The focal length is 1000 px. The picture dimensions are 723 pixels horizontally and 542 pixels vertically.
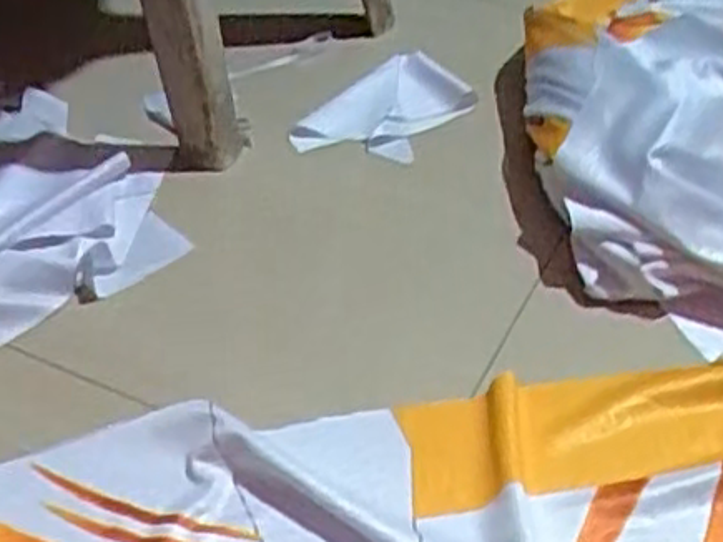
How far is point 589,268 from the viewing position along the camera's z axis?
690 millimetres

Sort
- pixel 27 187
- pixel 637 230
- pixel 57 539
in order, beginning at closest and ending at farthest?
pixel 57 539, pixel 637 230, pixel 27 187

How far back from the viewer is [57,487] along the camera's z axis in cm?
56.0

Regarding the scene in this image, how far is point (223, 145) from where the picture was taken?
823 millimetres

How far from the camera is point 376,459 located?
569 mm

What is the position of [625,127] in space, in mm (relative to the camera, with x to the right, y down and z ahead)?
(191, -104, 723)

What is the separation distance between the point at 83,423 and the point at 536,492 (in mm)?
269

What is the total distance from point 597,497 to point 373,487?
0.413ft

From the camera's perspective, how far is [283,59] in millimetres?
949

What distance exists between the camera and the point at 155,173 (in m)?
0.78

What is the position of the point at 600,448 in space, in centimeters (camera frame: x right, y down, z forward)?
(14.1, 10.4, 58.8)

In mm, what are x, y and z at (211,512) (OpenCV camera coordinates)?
(-83, 133, 549)

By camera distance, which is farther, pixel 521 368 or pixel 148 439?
pixel 521 368

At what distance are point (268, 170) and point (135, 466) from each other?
312 millimetres

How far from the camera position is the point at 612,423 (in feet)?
1.99

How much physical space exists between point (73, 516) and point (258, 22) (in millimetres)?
679

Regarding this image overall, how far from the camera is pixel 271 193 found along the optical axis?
0.81 m

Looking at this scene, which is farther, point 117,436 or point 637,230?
point 637,230

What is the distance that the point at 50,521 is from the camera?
54.6 cm

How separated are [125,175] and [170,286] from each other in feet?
0.41

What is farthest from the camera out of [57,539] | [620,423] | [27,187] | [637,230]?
[27,187]

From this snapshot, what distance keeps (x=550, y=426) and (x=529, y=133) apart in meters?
0.28

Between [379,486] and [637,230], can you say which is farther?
[637,230]
